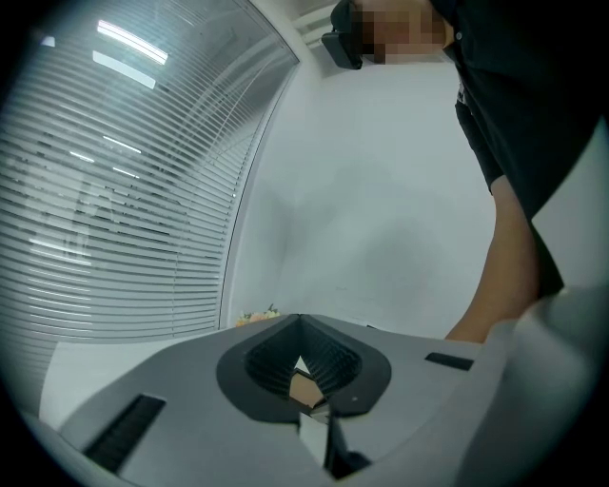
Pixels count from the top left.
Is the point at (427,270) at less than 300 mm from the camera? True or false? false
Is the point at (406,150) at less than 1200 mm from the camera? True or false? true
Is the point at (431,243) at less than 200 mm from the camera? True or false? false
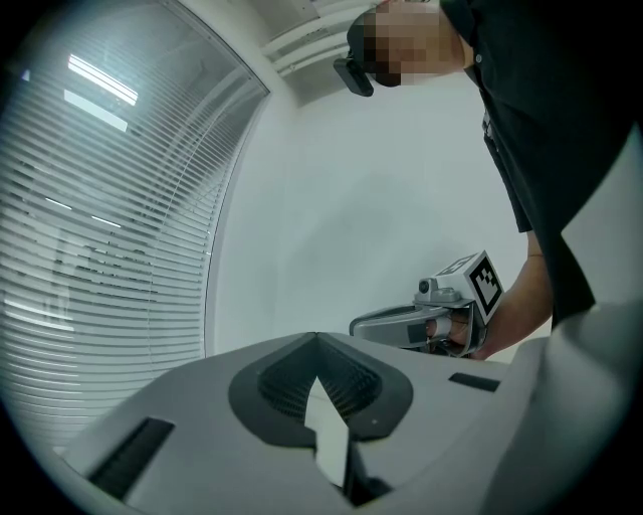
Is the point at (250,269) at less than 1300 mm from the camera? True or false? true
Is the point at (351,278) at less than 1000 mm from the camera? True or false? true
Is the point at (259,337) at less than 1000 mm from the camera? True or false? true
